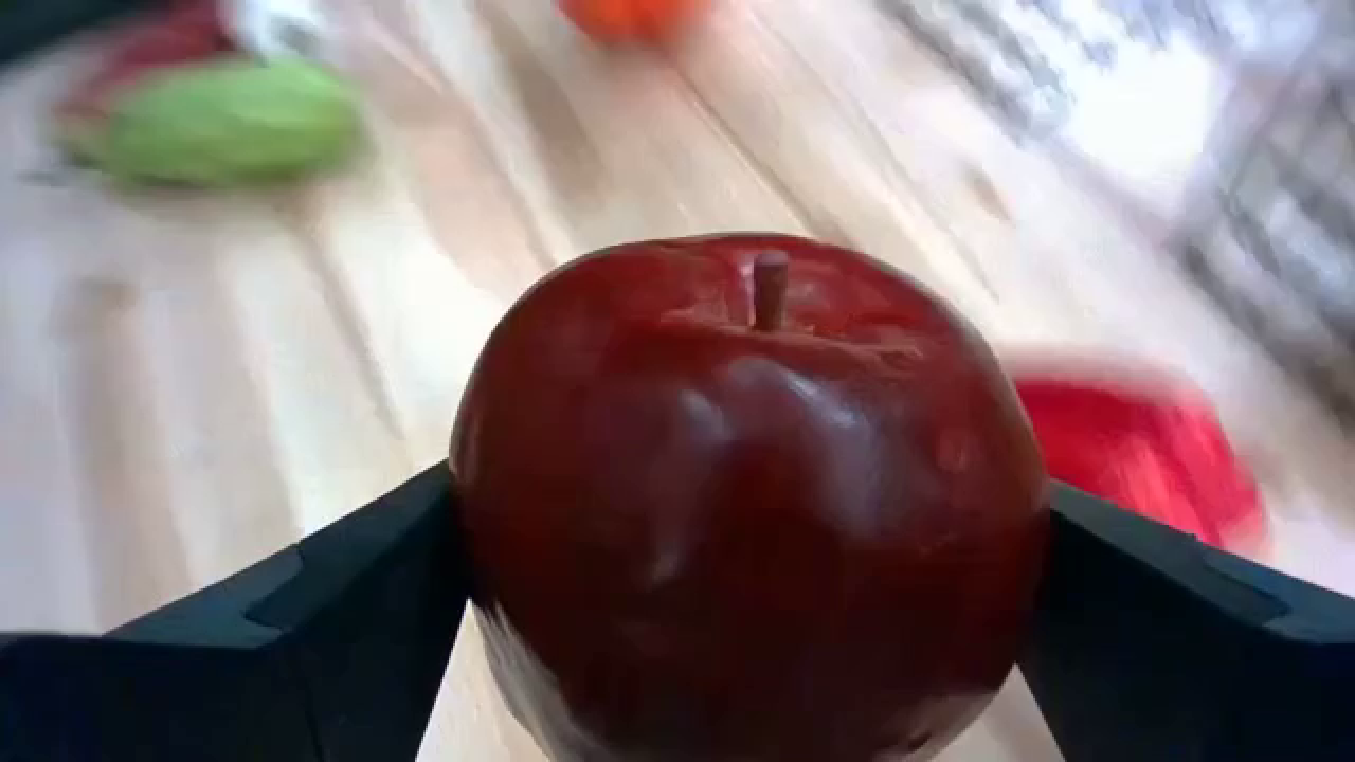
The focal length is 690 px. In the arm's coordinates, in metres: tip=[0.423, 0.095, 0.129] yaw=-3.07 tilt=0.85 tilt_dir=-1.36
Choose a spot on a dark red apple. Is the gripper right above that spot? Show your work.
Dark red apple: at (752, 487)
Where the gripper would land: (741, 493)
Gap right in the picture ≈ 0.004 m
Gap up in the picture ≈ -0.013 m
Picture right, in the arm's axes = (cos(yaw), sin(yaw)) = (cos(-3.07), sin(-3.07)) = (-0.997, -0.072)
Picture up, in the arm's axes = (-sin(yaw), cos(yaw)) = (0.072, -0.997)
Move = gap right × picture right + gap up × picture up = 0.004 × (-0.997, -0.072) + (-0.013) × (0.072, -0.997) = (-0.005, 0.013) m
Target = tip + move = (0.423, 0.095) + (-0.005, 0.013) = (0.418, 0.108) m
Distance to move = √((-0.005)² + 0.013²) = 0.014 m
Lined up (within 0.02 m)? 0.014 < 0.02, so yes
